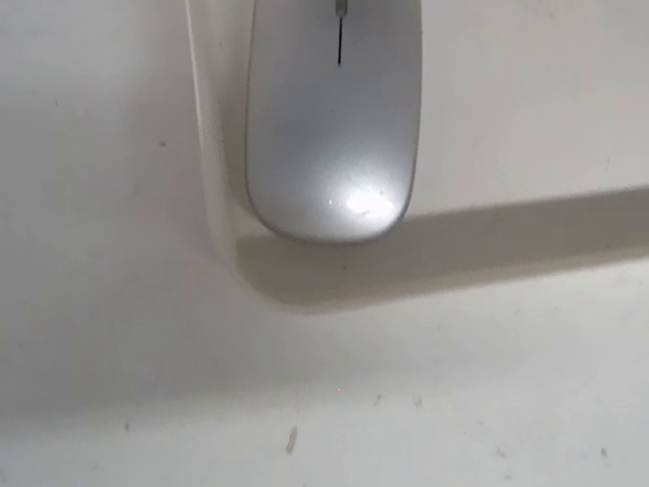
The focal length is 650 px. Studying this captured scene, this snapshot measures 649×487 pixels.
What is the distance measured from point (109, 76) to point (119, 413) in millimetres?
107

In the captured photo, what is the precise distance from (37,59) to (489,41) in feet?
0.536

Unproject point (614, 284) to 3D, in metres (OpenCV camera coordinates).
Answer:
(0.105, 0.014, 0.233)

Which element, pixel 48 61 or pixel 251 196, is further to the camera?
pixel 48 61

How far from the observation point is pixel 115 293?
0.698 ft

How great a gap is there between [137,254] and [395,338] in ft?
0.295

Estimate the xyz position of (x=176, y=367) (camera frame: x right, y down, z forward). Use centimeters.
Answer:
(-4.7, 3.7, 21.0)

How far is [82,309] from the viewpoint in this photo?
211mm

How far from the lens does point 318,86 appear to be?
0.677ft

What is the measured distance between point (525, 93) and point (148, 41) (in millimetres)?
139

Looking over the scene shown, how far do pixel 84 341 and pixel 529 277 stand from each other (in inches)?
5.96

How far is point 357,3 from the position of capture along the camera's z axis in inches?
8.48

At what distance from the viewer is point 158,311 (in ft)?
0.699

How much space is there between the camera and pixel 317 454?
21.0cm

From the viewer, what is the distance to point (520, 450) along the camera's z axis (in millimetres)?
218

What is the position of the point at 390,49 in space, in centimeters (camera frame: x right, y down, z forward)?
(2.2, -6.0, 21.4)

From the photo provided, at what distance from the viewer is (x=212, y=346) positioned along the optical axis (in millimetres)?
213

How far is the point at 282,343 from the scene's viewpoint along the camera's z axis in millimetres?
215

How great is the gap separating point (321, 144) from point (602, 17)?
5.23 inches
